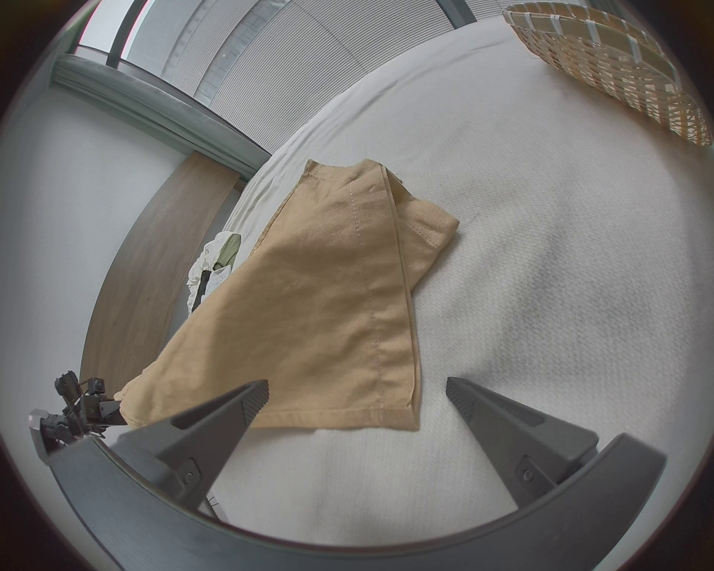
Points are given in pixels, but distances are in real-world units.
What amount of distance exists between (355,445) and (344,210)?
13.7 cm

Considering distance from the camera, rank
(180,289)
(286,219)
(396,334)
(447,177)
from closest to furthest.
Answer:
(396,334) < (447,177) < (286,219) < (180,289)

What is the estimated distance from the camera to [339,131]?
341 millimetres

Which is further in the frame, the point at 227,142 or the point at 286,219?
the point at 227,142

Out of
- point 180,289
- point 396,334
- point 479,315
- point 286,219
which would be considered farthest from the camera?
point 180,289

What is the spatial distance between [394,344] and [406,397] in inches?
1.13

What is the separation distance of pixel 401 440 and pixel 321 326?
79 mm

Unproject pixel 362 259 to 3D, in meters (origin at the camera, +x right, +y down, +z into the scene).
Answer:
(0.004, -0.014, 0.100)

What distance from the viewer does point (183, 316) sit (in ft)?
2.386

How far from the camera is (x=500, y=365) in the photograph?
0.221 feet

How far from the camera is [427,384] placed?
0.086m

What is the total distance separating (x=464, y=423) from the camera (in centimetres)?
6.7

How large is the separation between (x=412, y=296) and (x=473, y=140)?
0.141 meters

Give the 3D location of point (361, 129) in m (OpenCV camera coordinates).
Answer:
(0.011, -0.270, 0.275)

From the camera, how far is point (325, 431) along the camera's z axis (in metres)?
0.112

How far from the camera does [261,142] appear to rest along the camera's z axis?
39.62 inches

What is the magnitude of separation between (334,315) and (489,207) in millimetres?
114

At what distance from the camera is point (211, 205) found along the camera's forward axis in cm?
92.6

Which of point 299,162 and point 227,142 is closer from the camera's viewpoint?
point 299,162

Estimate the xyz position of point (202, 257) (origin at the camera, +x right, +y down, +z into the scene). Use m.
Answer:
(-0.525, -0.099, 0.550)

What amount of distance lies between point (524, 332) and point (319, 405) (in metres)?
0.126

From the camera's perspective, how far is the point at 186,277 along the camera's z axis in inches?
30.54

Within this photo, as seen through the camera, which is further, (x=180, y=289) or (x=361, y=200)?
(x=180, y=289)
